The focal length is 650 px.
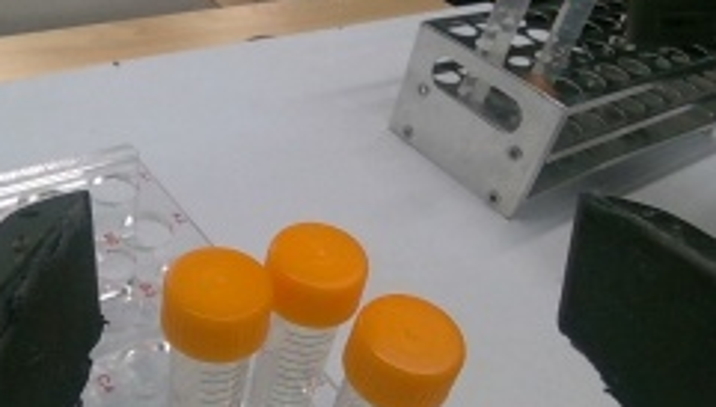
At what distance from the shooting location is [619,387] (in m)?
0.092

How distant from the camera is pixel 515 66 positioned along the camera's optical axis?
0.363m

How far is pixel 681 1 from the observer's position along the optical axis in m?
0.334

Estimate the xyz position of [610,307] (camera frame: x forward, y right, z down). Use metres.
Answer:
(0.095, 0.034, 0.015)

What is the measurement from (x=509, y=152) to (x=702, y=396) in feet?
0.956

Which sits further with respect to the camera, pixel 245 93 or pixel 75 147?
pixel 245 93

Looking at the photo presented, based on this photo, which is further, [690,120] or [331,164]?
[690,120]

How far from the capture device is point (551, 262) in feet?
1.162

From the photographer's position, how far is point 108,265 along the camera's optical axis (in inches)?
7.20

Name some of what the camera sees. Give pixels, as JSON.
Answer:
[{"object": "clear plastic rack", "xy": [96, 200]}]

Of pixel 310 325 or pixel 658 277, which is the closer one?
pixel 658 277

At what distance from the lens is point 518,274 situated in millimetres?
338

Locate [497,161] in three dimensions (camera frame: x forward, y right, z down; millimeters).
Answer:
(370, 75, -23)

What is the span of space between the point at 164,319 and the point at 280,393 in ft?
0.136

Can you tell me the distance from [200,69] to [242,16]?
0.506 feet

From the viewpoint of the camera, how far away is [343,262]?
0.427 ft

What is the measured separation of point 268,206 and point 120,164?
0.123 metres

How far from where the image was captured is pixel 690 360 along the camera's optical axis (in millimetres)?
81
